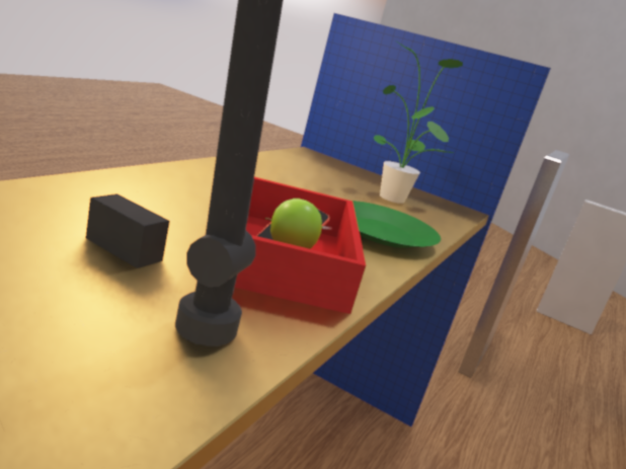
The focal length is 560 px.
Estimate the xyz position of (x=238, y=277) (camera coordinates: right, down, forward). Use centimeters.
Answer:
(-10.0, 5.7, 75.1)

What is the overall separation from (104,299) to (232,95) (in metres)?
0.29

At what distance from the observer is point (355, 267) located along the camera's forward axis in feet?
2.45

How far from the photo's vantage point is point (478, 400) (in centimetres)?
200.9

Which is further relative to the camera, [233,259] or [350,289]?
[350,289]

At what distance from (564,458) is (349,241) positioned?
141.6 centimetres

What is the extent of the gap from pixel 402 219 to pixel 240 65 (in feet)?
2.46

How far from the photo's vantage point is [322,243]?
3.246ft

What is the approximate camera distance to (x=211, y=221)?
0.58 meters

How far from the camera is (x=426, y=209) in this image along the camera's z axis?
1418 millimetres

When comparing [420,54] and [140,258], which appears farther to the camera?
[420,54]

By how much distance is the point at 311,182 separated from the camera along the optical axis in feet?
4.50

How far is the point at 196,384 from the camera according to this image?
1.793ft

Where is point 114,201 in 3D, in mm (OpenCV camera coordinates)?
(-271, -46, 767)

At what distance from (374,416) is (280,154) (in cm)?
87.2

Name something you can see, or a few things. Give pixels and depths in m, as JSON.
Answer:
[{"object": "plate", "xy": [393, 227], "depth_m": 1.184}, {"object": "box", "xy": [127, 230], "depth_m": 0.733}]

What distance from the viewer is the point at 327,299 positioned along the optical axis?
76.2 centimetres

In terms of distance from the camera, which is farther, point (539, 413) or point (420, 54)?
point (539, 413)
